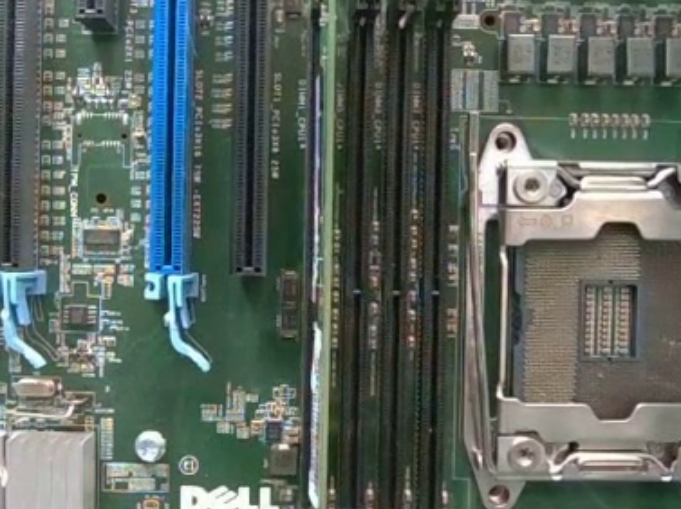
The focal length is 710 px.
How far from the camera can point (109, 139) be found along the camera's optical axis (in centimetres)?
18.5

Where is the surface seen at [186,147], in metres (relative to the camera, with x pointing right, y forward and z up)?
(-0.040, 0.182, 0.028)

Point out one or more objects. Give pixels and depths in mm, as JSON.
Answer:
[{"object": "motherboard", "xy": [223, 421], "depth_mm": 187}]

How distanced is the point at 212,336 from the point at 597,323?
10.2 cm

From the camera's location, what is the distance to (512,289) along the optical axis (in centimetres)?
19.0

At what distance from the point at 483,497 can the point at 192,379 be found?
0.272ft

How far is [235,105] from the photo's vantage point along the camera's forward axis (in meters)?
0.184

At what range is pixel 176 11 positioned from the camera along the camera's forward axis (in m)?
0.179

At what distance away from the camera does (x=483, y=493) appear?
18.9cm

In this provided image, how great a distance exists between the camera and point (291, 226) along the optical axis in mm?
188

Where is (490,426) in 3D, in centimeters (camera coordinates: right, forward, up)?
(3.9, 18.8, -4.5)

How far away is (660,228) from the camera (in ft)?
0.614

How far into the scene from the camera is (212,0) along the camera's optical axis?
18.8cm

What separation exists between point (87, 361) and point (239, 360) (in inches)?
1.58

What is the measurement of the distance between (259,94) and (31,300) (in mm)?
81
